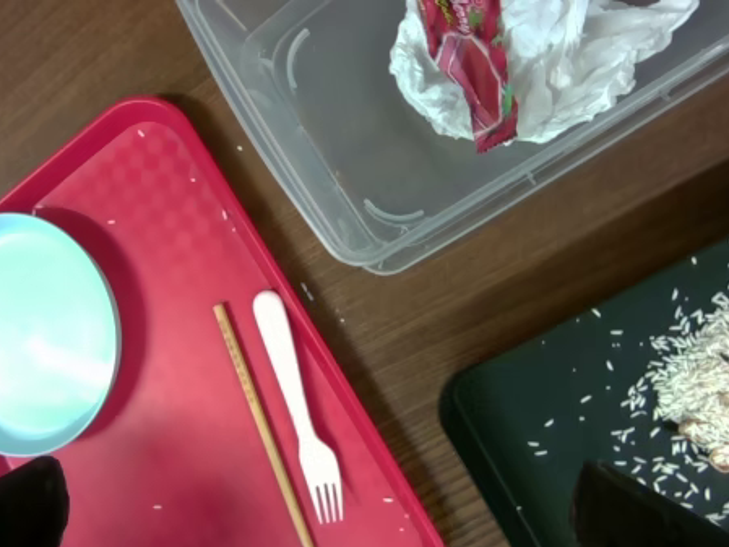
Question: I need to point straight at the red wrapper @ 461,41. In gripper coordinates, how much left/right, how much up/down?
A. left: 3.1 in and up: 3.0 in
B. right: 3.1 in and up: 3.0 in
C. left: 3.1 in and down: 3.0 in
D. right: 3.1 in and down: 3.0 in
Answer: B

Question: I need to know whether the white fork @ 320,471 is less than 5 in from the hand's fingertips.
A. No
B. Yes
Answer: A

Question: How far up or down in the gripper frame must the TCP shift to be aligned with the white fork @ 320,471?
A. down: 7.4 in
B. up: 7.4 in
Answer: A

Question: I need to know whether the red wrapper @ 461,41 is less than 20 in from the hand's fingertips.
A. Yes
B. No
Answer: A

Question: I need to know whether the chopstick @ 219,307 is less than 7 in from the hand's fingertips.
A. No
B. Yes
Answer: A

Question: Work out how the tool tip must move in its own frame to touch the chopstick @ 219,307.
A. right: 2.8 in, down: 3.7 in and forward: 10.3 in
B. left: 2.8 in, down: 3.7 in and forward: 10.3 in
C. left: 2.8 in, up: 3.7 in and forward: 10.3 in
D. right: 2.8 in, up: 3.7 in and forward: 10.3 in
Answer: B

